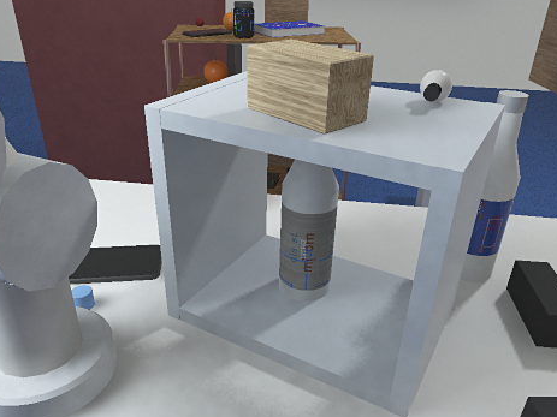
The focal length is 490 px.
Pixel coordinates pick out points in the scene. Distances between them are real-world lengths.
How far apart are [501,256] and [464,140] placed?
1.190ft

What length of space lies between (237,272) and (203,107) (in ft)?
0.76

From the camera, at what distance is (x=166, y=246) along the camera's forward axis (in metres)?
0.50

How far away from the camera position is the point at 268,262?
0.62m

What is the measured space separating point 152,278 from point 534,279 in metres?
0.45

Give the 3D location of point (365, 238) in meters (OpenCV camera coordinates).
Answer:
(0.126, 0.044, 0.712)

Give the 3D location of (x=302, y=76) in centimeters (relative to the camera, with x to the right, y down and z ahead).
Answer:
(1.8, -10.1, 38.1)

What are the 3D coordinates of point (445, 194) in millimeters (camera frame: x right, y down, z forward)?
(113, -10, 334)

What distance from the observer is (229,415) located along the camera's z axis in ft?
1.42

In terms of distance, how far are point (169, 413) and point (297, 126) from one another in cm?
27.7

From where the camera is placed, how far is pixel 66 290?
424 mm

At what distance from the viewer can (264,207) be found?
65.5cm

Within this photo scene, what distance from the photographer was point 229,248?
1.967 feet

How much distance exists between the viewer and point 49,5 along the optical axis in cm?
207.9

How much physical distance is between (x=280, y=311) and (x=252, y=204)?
153 millimetres

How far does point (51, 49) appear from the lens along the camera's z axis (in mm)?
2165

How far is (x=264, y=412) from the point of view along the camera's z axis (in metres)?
0.43
